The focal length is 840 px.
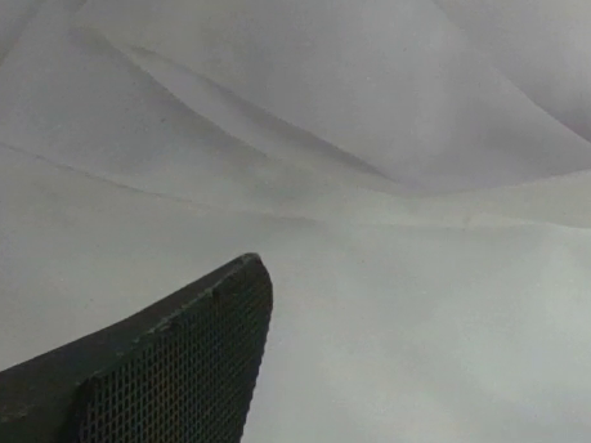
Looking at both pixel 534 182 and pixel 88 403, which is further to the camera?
pixel 534 182

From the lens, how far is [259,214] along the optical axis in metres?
0.208

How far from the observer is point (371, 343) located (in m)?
0.230

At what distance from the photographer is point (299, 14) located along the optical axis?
0.649ft

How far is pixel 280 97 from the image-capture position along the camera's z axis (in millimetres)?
202

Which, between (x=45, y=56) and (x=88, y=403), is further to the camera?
(x=45, y=56)

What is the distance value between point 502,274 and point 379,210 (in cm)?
4.7

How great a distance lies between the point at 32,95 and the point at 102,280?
0.042 m

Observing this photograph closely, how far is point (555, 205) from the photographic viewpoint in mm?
231

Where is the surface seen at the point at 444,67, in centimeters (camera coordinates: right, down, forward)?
(3.8, -4.0, 21.4)

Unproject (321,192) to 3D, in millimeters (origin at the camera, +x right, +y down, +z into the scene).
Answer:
(7, -7, 212)

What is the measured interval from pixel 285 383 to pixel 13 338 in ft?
0.210

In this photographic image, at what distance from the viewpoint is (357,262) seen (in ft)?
0.727

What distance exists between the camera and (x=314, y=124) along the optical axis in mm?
207

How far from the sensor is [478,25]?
21.4cm

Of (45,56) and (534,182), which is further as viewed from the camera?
(534,182)

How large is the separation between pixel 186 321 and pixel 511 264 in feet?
0.466
